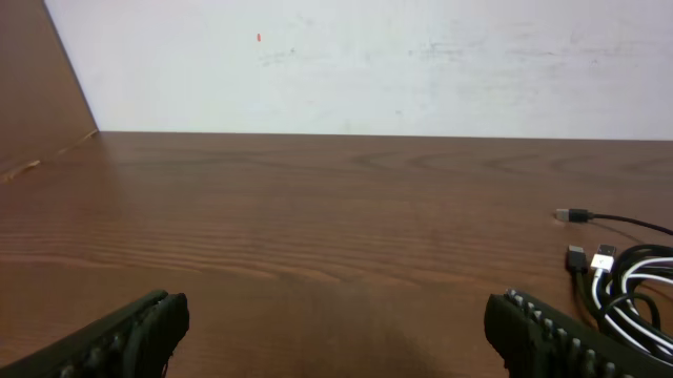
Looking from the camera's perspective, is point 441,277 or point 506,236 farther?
point 506,236

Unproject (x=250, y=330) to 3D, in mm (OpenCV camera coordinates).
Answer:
(-73, 116, 280)

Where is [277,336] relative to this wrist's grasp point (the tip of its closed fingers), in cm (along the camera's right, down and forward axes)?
(-4.9, 8.5, 17.8)

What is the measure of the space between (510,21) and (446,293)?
0.43m

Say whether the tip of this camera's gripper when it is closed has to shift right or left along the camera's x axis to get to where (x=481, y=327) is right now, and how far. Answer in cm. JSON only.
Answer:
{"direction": "right", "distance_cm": 11.6}

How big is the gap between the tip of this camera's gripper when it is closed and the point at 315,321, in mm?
206

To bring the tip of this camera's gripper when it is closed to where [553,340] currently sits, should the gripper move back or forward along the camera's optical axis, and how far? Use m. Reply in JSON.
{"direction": "back", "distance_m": 0.023}

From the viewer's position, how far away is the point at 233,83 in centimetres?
59.4

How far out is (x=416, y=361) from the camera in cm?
25.2

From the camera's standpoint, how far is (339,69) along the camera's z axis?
0.56 metres

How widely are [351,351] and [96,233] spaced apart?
1.080 ft

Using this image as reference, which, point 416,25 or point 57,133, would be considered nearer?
point 416,25

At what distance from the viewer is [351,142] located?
23.27 inches

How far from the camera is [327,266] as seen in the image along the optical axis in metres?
0.34

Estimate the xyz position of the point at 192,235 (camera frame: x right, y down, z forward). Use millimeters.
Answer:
(-165, 52, 385)

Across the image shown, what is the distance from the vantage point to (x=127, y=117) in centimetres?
64.8

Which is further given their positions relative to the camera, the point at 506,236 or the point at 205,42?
the point at 205,42

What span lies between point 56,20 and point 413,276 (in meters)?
0.71

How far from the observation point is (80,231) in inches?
15.69

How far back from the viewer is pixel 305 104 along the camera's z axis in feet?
1.97

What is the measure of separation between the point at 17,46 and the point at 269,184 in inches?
17.98

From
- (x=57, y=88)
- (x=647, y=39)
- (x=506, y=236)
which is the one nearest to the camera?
(x=506, y=236)

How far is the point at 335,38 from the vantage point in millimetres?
541

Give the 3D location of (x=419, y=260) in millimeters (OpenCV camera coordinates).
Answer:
(80, 72, 342)

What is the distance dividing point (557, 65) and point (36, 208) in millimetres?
773

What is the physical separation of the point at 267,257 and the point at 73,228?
249 mm

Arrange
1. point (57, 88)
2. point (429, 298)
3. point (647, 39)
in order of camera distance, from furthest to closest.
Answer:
point (57, 88)
point (647, 39)
point (429, 298)
